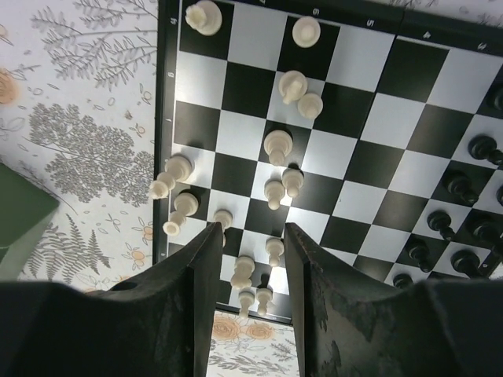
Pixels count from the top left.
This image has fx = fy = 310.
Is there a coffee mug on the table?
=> No, there isn't.
The gripper needs to line up with the board at [369, 118]; what side-to-side move does that take? Reply in plain English.
=> For the board at [369, 118]: 3.0 inches to the right.
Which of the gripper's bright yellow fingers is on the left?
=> Neither finger is yellow; both of the gripper's fingers are black.
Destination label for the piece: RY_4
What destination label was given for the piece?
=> RY_4
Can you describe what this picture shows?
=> A black gripper is held above a black and white chessboard with white and black chess pieces, set on a cloth with a floral and leaf pattern.
